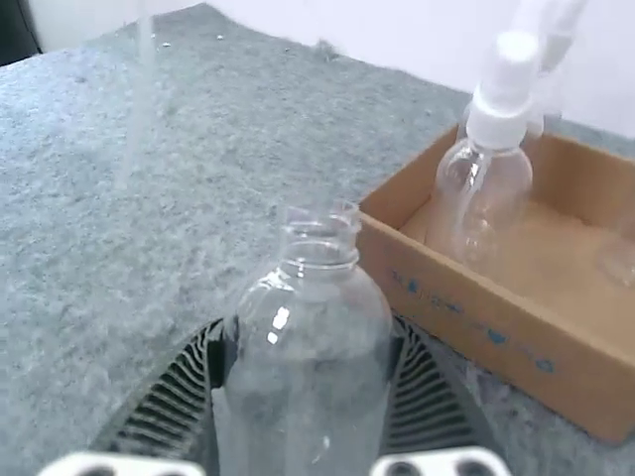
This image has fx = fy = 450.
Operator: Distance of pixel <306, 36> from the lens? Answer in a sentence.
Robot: By my estimate, pixel <306, 36> is 56 cm from the camera.
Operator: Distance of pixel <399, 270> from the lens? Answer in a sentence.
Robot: By my estimate, pixel <399, 270> is 25 cm from the camera.
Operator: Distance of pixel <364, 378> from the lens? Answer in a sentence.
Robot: By my estimate, pixel <364, 378> is 12 cm from the camera.
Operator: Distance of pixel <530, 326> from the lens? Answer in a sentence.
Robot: By my estimate, pixel <530, 326> is 20 cm from the camera.
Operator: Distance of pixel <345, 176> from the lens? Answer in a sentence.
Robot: By my estimate, pixel <345, 176> is 37 cm from the camera.
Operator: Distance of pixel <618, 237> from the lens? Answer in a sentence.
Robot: By my estimate, pixel <618, 237> is 30 cm from the camera.
